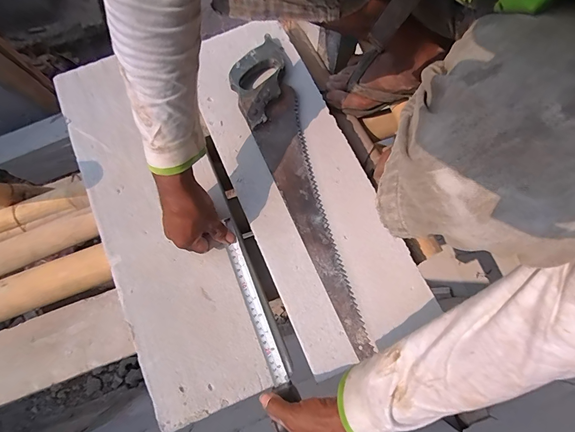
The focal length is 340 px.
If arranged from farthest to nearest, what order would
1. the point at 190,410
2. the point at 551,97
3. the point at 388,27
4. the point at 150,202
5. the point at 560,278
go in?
the point at 150,202, the point at 190,410, the point at 388,27, the point at 560,278, the point at 551,97

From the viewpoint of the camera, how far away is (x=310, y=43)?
2.286 feet

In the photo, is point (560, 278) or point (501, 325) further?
point (501, 325)

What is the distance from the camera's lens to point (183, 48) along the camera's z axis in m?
0.34

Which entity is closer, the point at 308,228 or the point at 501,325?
the point at 501,325

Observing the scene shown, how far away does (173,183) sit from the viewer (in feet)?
1.33

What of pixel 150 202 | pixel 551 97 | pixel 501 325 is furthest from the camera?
pixel 150 202

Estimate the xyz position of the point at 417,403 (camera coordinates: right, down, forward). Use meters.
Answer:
(0.121, 0.175, 0.318)

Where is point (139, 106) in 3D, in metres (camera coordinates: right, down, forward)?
(-0.153, -0.113, 0.354)

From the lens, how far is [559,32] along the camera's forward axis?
0.17m

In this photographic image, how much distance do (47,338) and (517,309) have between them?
2.270 feet

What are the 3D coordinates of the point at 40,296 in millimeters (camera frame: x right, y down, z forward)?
(-439, 142, 608)

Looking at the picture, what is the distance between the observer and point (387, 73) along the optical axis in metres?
0.56

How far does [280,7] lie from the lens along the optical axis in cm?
33.8

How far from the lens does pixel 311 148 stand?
556mm

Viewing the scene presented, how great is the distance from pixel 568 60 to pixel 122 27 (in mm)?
327

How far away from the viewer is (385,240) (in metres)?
0.51

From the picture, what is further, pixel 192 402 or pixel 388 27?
pixel 192 402

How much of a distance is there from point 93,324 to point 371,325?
46.9 cm

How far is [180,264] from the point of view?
521 millimetres

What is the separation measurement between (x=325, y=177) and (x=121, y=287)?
0.35 meters

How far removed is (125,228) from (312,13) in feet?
1.32

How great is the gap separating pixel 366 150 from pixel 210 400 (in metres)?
0.47
